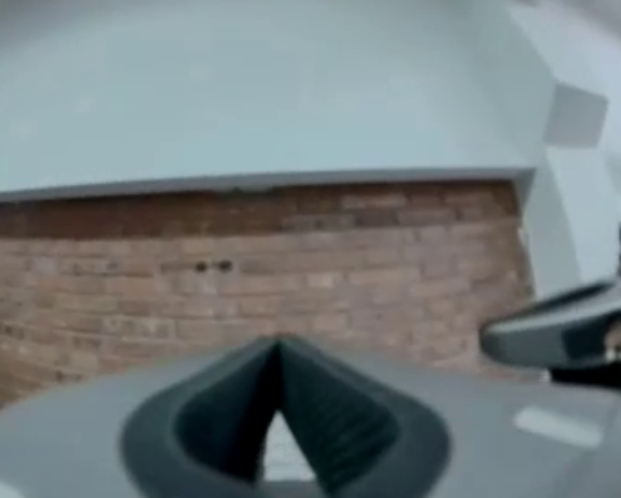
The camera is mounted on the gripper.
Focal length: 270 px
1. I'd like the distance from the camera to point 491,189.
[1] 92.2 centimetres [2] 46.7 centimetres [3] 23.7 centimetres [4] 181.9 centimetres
1
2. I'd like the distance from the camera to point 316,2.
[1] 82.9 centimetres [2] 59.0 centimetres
1
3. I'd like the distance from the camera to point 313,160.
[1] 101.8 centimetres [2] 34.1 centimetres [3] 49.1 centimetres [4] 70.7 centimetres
4
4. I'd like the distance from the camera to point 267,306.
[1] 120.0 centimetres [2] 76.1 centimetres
2
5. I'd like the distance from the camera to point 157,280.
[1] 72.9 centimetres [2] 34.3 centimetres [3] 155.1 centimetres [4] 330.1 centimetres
1
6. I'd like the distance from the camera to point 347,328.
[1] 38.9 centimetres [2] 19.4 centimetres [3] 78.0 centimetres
3
